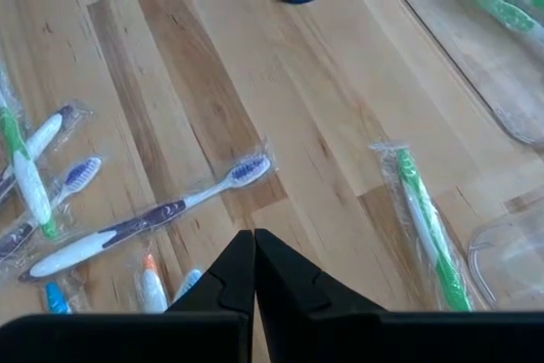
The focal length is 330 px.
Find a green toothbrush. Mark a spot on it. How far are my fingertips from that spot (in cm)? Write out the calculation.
Where the fingertips would meet: at (258, 240), depth ≈ 10.9 cm
Green toothbrush: at (418, 200), depth ≈ 22.1 cm
Forward = object depth − fingertip depth = 22.1 − 10.9 = 11.2 cm
Right of the fingertips ≈ 11.8 cm
Down from the fingertips ≈ -0.7 cm
Straight-line distance = √(forward² + right² + down²) = √(11.2² + 11.8² + (-0.7)²) = 16.3 cm
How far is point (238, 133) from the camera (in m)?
0.25
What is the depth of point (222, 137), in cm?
24.8
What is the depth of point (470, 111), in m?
0.25
